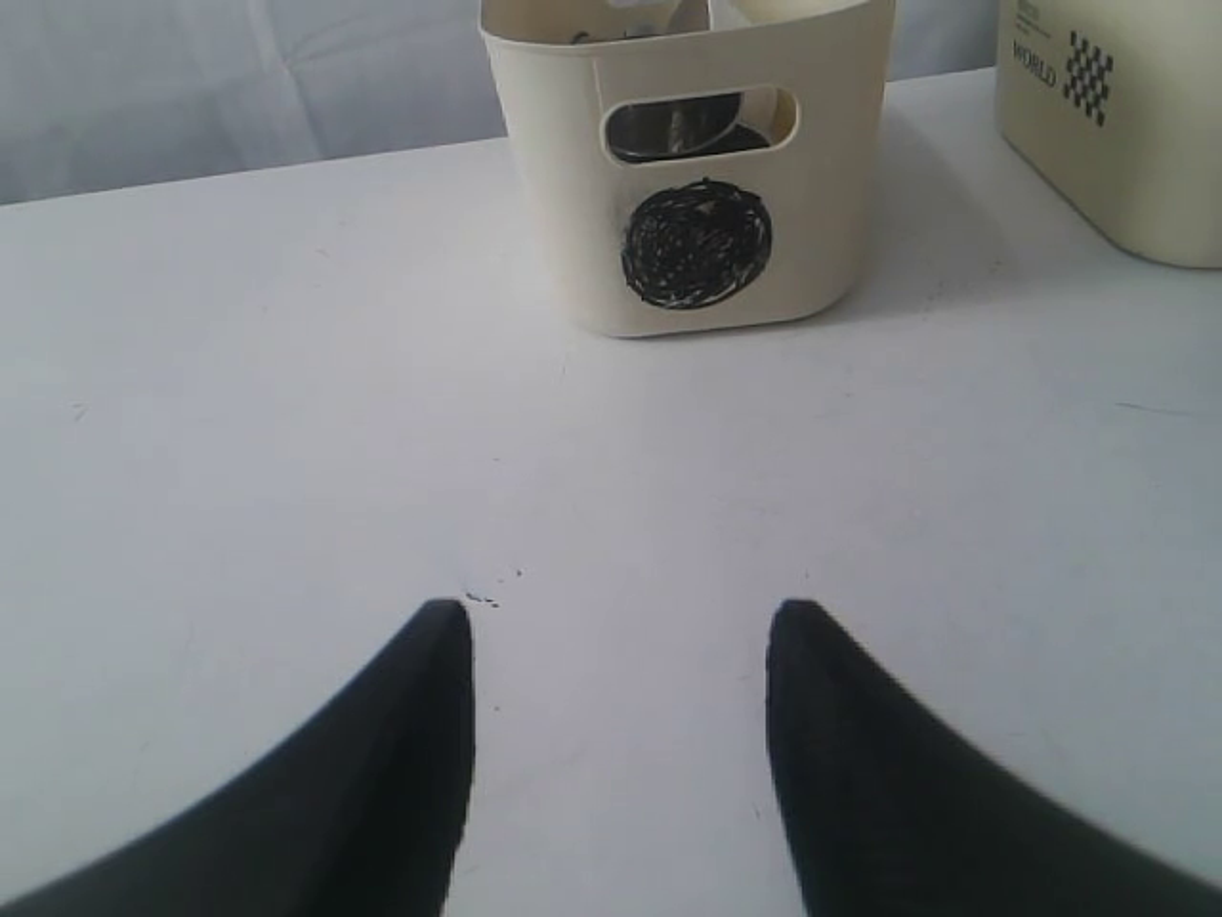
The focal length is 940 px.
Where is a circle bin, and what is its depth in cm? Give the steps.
Pixel: (707, 237)
Edge pixels: (518, 168), (871, 168)
Apparent size = 871 - 518 = 353 px
Real size ~ 15.3 cm
Depth = focal length * real size / apparent size = 940 * 15.3 / 353 = 40.7 cm
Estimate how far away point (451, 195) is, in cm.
62.5
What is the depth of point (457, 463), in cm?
39.4
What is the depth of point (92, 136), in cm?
74.2
